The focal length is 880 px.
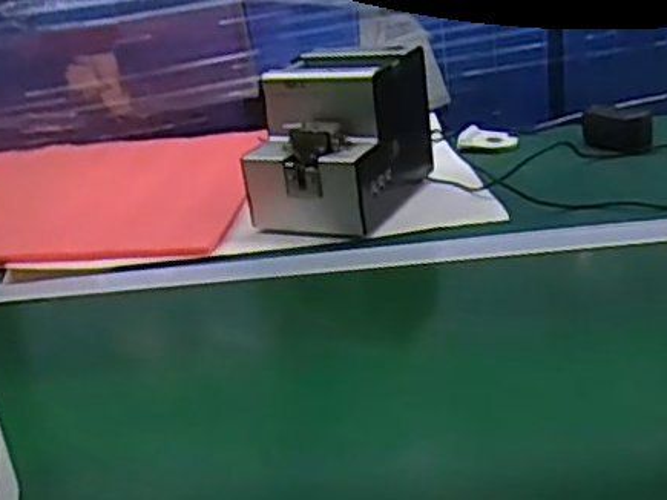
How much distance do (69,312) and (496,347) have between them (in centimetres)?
64.2

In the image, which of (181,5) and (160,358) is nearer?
(181,5)

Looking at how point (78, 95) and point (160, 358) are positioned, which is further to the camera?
point (160, 358)

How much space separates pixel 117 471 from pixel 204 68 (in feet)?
2.12

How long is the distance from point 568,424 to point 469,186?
19.77 inches

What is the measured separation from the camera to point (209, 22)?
3.819 ft

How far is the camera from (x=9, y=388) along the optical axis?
1309 mm

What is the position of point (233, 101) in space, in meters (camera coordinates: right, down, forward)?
(-0.138, -0.205, 1.214)

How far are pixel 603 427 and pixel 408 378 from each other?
298 millimetres

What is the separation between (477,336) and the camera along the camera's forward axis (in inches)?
51.33

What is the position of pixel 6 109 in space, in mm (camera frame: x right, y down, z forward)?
(-446, -192, 1204)

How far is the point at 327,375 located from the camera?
4.538 feet

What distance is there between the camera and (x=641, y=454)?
119.9cm

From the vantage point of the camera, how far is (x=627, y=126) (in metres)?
0.98

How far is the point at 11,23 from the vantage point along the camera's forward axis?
1155 millimetres

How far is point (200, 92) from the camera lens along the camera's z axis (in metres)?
1.21

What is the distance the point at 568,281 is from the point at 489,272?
11.2 cm

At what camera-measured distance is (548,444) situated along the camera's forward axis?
128.9cm

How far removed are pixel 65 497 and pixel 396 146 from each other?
83.9 cm

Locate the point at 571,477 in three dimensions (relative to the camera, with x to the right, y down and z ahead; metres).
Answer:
(0.347, 0.333, 1.272)
